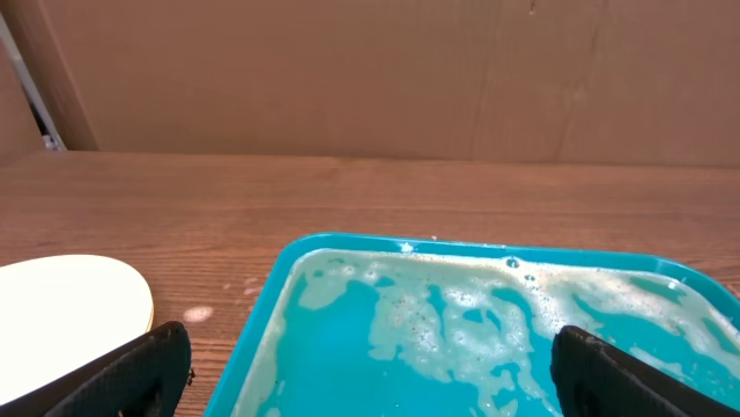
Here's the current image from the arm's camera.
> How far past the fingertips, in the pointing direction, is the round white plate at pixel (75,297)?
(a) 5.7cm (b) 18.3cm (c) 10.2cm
(b)
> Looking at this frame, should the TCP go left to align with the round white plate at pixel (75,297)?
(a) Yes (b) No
(a)
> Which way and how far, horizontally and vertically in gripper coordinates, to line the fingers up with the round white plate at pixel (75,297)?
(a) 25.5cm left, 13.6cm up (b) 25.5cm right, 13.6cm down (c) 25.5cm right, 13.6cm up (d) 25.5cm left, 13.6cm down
(d)
